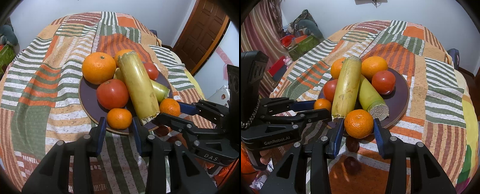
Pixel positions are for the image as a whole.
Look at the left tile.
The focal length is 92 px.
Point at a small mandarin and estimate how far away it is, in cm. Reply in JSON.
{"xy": [119, 115], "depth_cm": 11.6}
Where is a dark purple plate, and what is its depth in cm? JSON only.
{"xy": [88, 95], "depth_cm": 15.6}
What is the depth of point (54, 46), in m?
0.230
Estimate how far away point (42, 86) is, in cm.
15.0
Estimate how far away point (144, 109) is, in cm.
11.9
